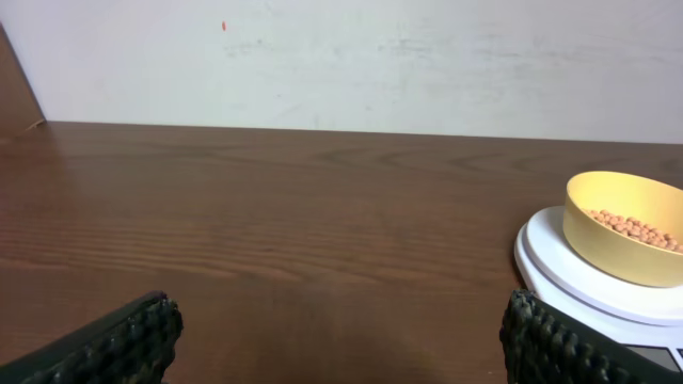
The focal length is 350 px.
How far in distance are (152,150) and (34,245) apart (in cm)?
21.8

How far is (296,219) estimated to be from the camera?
391 mm

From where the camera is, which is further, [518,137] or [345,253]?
[518,137]

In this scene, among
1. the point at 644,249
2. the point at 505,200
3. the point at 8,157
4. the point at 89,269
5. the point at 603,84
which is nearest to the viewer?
the point at 644,249

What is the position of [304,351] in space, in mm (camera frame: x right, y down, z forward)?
(-29, 118, 257)

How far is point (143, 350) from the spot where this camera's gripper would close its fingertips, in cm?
4.9

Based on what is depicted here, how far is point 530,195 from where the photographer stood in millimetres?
449

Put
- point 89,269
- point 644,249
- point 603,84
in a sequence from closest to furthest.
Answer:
point 644,249 → point 89,269 → point 603,84

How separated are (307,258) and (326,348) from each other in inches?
3.88

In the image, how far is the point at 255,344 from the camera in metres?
0.260

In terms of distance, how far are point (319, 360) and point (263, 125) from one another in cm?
44.4

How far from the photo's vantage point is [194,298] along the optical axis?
294mm

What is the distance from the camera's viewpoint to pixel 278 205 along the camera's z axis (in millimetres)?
415

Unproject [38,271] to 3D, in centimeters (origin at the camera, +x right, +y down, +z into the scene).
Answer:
(-27.8, 7.1, 31.2)

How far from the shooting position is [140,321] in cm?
8.1

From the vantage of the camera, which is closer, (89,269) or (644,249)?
(644,249)

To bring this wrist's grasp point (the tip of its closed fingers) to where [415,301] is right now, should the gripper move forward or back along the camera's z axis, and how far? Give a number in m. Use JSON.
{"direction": "forward", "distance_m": 0.204}

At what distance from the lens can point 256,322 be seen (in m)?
0.276

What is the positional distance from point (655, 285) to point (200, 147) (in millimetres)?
556

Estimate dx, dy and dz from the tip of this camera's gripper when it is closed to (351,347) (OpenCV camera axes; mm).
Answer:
(7, 83, 166)

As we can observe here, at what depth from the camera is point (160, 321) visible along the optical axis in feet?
0.294

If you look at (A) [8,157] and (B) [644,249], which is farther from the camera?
(A) [8,157]

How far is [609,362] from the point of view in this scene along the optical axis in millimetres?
63

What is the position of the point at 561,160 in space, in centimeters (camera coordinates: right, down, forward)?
(34.2, -5.1, 54.0)

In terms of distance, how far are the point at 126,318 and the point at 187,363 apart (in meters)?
0.203

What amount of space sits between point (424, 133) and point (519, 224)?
10.23 inches

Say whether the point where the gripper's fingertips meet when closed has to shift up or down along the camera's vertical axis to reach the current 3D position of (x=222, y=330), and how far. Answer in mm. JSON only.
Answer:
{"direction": "down", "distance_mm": 73}
